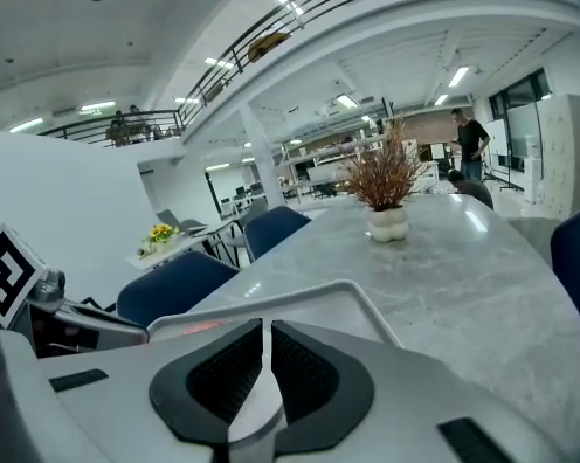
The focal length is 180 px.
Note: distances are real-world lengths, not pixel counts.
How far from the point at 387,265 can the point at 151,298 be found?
0.55 meters

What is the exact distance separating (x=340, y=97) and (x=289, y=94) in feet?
3.67

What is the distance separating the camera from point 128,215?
1.87m

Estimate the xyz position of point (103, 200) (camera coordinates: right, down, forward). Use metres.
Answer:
(-2.416, -0.431, 1.557)

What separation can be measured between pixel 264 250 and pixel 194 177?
518.4 centimetres

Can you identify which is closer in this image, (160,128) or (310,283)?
(310,283)

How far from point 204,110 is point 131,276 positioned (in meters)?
3.46

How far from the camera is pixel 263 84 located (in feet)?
7.67

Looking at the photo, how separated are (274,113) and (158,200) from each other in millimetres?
3798

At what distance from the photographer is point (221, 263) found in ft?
1.75

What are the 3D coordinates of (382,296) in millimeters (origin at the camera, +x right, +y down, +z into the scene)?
(153, 104, 266)

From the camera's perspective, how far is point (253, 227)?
679 mm

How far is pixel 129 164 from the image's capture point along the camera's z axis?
193.1 cm

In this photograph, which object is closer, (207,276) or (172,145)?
(207,276)

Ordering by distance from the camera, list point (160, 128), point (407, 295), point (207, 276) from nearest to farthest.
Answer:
point (407, 295), point (207, 276), point (160, 128)

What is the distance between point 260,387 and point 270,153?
324.6 cm

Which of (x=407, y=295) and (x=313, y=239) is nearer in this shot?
(x=407, y=295)

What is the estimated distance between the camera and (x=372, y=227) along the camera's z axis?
43.4 centimetres

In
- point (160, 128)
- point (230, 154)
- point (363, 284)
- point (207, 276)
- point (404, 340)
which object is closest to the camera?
point (404, 340)

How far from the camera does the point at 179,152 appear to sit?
3.82m

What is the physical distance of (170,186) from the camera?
4113mm

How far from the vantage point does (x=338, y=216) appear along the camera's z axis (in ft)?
2.37

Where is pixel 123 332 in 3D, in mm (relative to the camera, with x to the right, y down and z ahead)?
(-156, 98, 110)
